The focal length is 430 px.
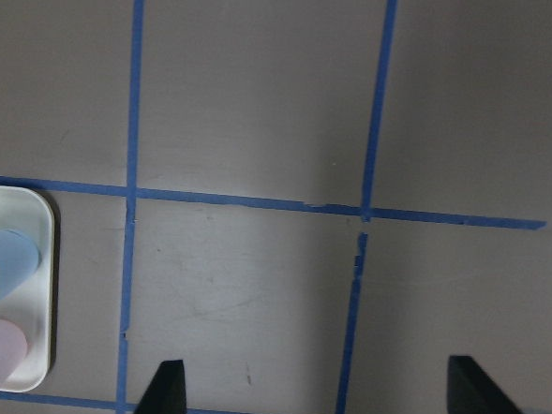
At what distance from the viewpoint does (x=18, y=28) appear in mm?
428

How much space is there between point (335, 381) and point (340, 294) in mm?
99

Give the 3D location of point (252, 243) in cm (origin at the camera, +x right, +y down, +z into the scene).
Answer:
(-2.4, 3.8, 45.4)

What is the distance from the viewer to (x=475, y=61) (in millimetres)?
424

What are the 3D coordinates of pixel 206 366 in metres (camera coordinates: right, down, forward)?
(-0.076, 0.175, 0.473)

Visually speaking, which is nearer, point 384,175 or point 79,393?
point 384,175

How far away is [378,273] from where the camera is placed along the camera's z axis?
1.494ft

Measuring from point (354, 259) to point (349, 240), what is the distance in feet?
0.07

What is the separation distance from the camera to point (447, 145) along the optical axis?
43.6 centimetres

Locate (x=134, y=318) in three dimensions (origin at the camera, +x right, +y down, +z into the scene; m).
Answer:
(-0.152, 0.121, 0.468)

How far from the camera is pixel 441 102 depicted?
0.43 meters

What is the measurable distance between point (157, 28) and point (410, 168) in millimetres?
285

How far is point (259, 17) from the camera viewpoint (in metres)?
0.42

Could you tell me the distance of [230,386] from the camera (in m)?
0.48

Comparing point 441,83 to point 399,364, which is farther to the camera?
point 399,364

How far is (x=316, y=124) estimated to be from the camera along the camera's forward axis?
1.429ft

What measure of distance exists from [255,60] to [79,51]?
17.4 centimetres

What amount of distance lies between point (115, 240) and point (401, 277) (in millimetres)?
303

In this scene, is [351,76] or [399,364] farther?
[399,364]

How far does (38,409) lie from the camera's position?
0.48m

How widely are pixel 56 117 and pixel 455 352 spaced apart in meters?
0.48
